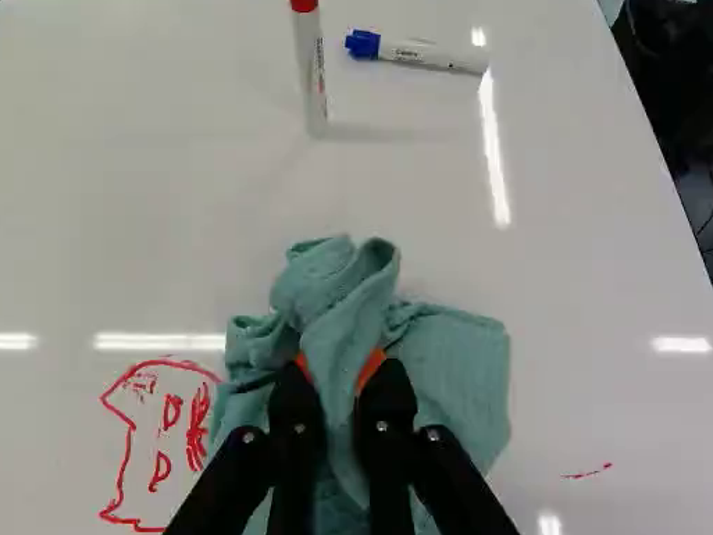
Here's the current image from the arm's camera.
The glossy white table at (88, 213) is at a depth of 9 inches.
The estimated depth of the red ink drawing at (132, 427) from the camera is 7 inches.
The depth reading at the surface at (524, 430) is 8 inches.
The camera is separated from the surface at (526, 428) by 8 inches.
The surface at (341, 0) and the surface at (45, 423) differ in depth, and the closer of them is the surface at (45, 423).
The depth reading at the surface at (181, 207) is 10 inches.
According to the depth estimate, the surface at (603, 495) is 7 inches from the camera.
